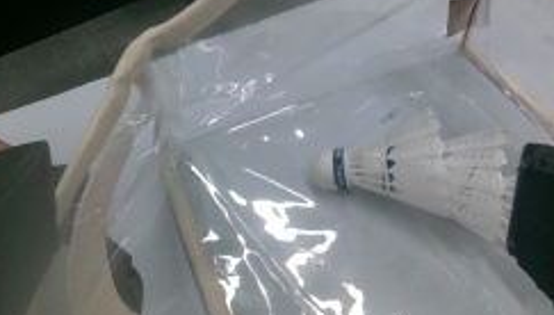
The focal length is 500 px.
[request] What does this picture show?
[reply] White shuttlecocks, nested together, are with a shiny clear plastic bag that has beige edging, and dark gripper parts show at the sides.
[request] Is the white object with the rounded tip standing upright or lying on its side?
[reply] It is lying on its side.
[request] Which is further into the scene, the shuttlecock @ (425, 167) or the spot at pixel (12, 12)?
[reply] spot at pixel (12, 12)
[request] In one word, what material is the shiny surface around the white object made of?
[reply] Plastic
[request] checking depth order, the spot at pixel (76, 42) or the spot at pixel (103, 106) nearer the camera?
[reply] spot at pixel (103, 106)
